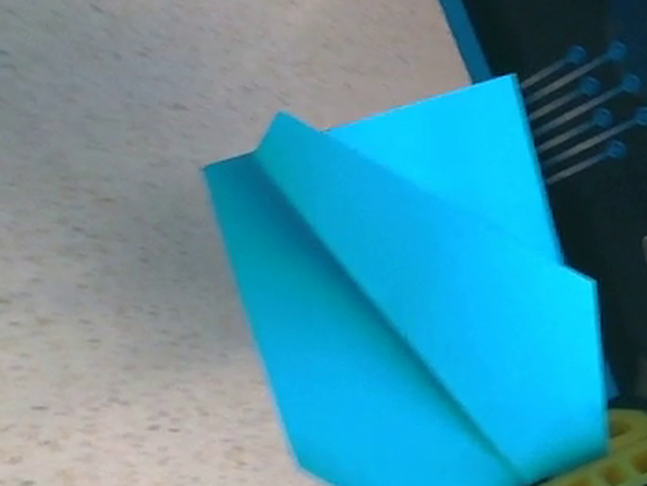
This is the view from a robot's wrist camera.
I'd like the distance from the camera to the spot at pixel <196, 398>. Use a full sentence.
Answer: The distance between the lens and the spot at pixel <196, 398> is 40.4 cm.
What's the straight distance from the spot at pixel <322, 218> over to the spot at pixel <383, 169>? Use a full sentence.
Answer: The Euclidean distance from the spot at pixel <322, 218> to the spot at pixel <383, 169> measures 2.0 cm.
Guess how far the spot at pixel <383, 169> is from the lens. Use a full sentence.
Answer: From the lens, the spot at pixel <383, 169> is about 18.2 cm away.
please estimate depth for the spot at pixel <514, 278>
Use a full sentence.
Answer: The spot at pixel <514, 278> lies at roughly 19.5 cm from the camera.
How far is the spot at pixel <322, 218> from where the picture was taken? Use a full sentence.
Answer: The photo places the spot at pixel <322, 218> at a depth of 18.7 cm.
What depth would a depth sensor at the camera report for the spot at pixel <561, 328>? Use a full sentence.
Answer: The distance between the camera and the spot at pixel <561, 328> comes out to 20.2 cm.
